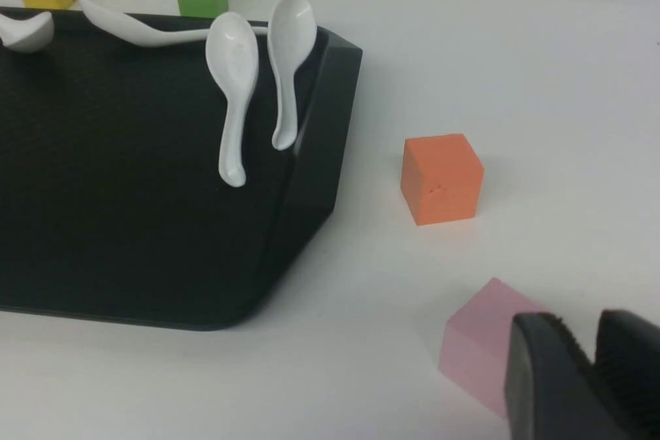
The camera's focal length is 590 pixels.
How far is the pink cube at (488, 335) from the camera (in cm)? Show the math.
Real size ≈ 4.9 cm
Opposite edges: (468, 392), (507, 285)
Size in the image = √((507 − 468)² + (392 − 285)²) = 114 px
Distance = focal length × real size ÷ size in the image = 590 × 4.9 ÷ 114 = 25.4 cm
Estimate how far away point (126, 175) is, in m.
0.360
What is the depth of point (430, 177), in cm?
31.6
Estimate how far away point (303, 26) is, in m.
0.473
